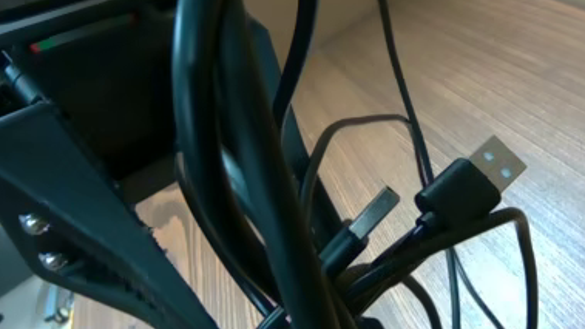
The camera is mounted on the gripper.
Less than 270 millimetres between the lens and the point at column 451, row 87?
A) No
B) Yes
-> A
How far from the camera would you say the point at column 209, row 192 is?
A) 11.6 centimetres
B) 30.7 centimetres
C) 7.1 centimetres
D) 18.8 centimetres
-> C
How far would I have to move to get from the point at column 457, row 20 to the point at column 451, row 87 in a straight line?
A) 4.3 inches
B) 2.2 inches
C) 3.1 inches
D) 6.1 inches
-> D
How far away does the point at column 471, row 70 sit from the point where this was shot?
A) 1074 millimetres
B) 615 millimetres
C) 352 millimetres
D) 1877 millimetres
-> B
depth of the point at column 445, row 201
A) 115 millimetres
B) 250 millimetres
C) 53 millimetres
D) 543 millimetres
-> A
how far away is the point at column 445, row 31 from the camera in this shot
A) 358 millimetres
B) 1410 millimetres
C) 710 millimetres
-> C
